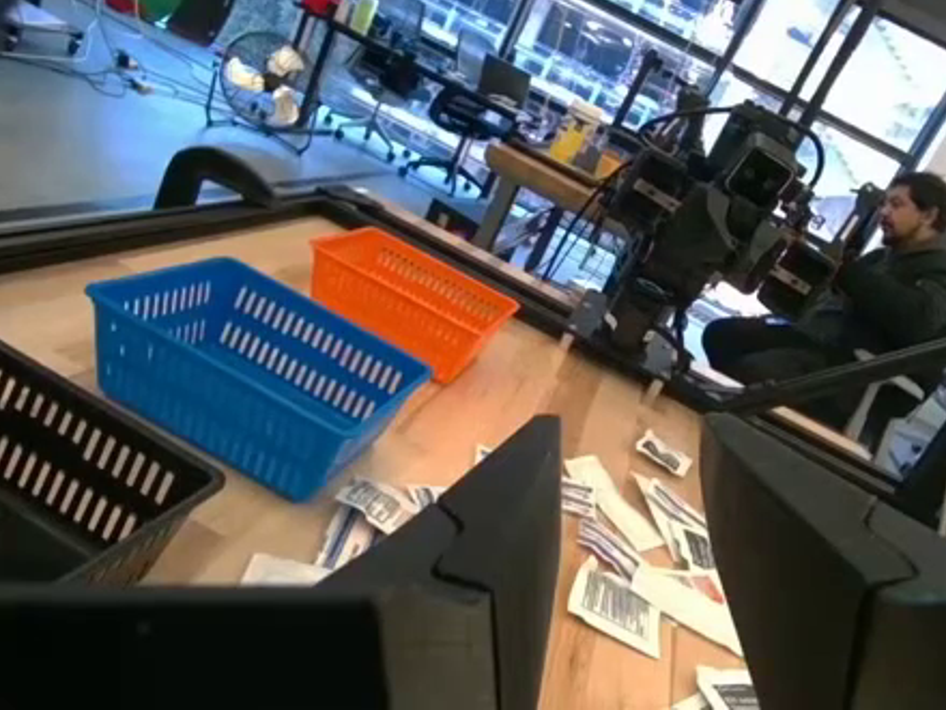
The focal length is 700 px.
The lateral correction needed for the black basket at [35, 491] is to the left.
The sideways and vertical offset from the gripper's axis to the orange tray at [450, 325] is 4.1 inches left and 4.8 inches down.
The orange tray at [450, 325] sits 17.0 inches from the gripper's fingertips.
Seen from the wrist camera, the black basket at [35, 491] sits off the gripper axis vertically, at 4.1 inches down.
